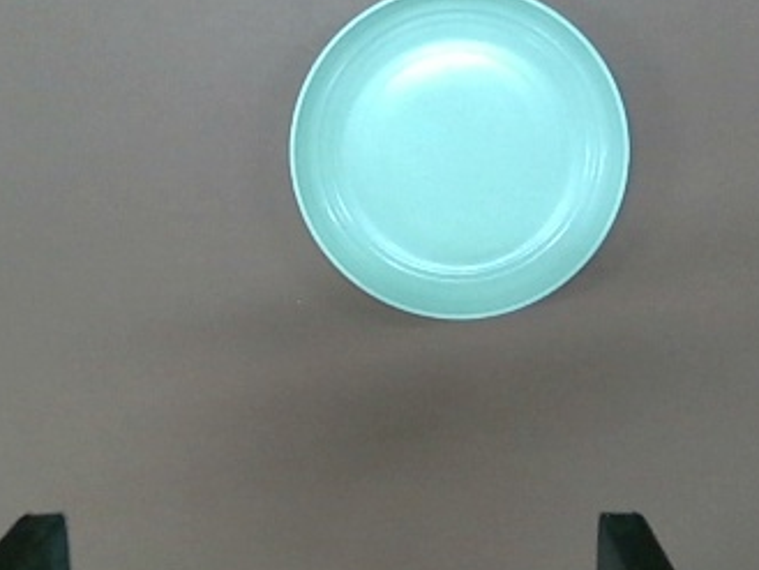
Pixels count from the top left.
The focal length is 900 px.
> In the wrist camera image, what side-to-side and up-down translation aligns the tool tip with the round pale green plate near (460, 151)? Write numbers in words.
Right by five centimetres, up by six centimetres
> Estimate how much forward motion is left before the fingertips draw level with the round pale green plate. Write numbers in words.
Thirty-eight centimetres
